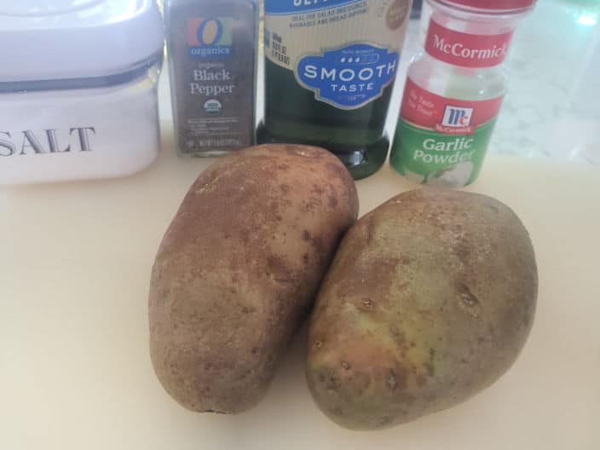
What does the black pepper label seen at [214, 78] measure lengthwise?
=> 69 mm
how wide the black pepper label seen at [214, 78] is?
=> 40 mm
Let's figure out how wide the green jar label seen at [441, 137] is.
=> 57 mm
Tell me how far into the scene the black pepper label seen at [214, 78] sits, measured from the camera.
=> 471 mm
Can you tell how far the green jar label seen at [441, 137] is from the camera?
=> 465 mm
